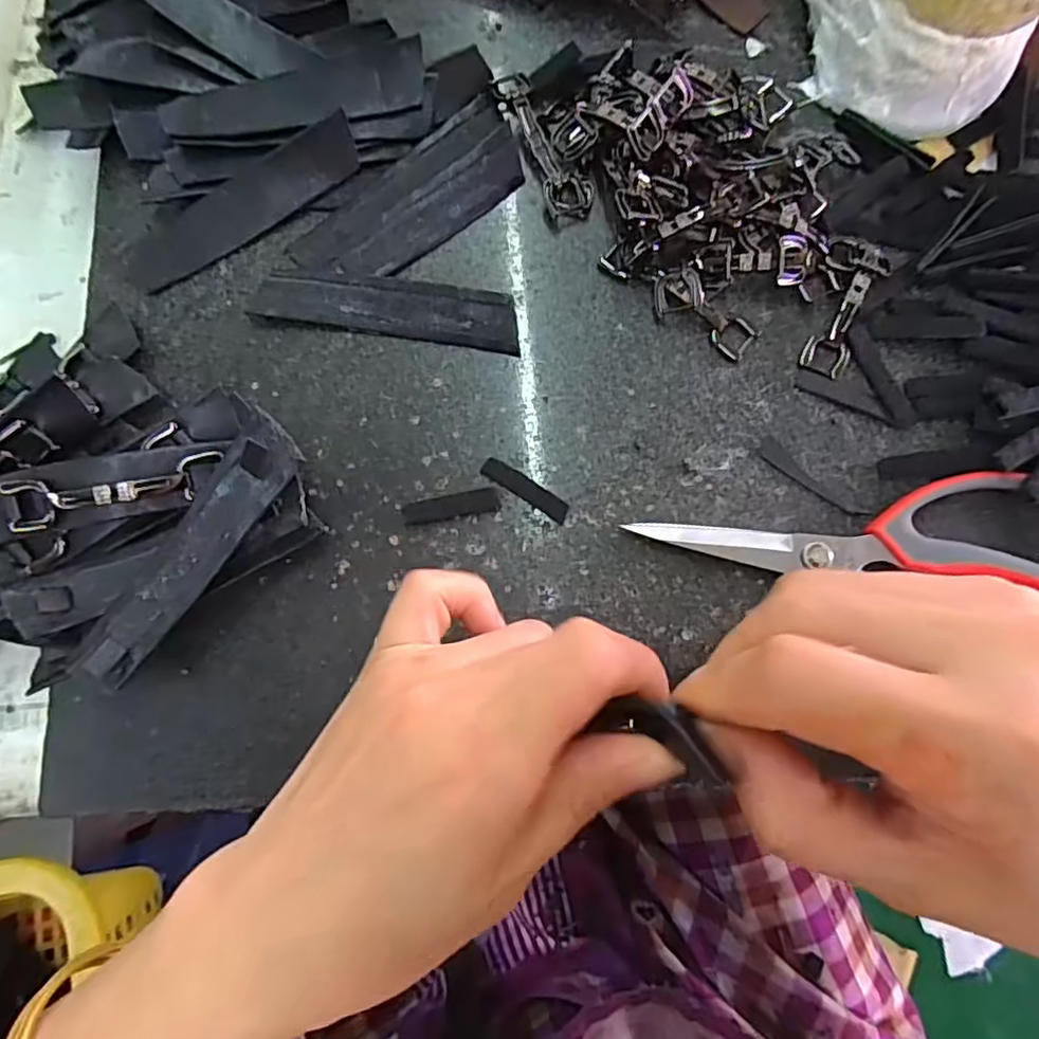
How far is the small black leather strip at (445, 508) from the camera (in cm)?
26.3
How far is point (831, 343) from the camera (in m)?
0.272
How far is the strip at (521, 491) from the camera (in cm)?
26.4
